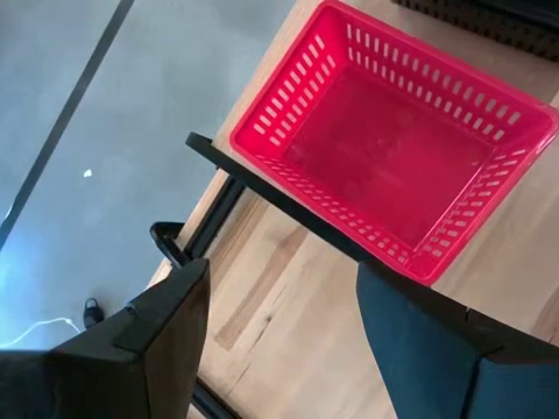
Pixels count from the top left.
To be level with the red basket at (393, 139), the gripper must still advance 17.5 cm.
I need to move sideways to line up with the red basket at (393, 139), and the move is 8.7 cm to the right.
